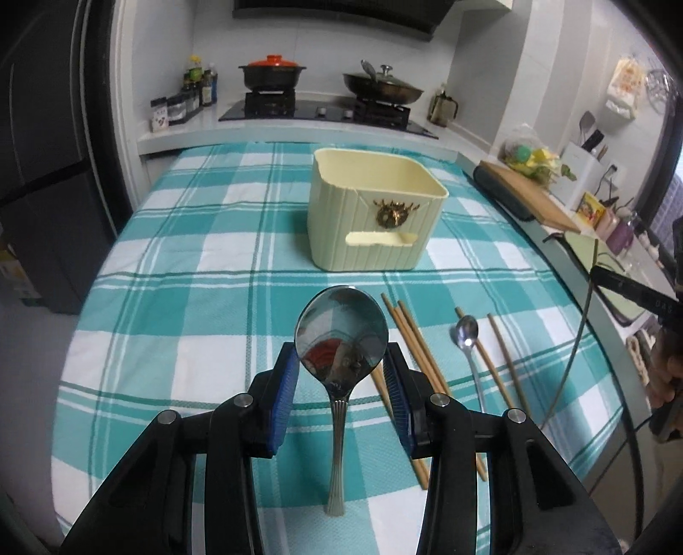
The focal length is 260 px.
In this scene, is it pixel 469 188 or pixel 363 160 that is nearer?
pixel 363 160

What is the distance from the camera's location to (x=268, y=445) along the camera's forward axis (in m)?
0.065

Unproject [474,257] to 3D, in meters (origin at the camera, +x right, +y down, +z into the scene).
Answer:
(0.239, -0.044, 0.423)

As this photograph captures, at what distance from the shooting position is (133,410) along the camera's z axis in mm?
177

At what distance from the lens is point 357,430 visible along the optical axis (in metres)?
0.213

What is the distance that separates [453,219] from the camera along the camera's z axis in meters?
0.503

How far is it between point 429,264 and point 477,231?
0.638ft

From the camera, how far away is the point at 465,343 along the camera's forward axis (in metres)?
0.286

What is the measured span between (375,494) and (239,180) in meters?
0.554

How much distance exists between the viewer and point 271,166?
1.796 feet

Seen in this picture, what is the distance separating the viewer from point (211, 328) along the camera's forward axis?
260 millimetres

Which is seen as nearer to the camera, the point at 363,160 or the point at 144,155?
the point at 363,160

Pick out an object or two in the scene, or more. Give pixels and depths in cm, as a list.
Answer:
- cream ribbed utensil holder (376, 213): 28.5 cm
- teal checked tablecloth (192, 299): 28.0 cm
- pot (270, 74): 65.9 cm
- large steel spoon (341, 337): 10.7 cm
- pan (384, 87): 70.8 cm
- small spoon (467, 337): 28.6 cm

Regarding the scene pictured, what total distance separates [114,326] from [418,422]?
335 mm

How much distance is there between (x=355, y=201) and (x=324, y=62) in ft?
3.642

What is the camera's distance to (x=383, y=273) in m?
0.359

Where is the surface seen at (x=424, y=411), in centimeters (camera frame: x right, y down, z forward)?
(2.7, 4.1, 7.3)

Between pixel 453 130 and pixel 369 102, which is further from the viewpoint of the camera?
pixel 453 130
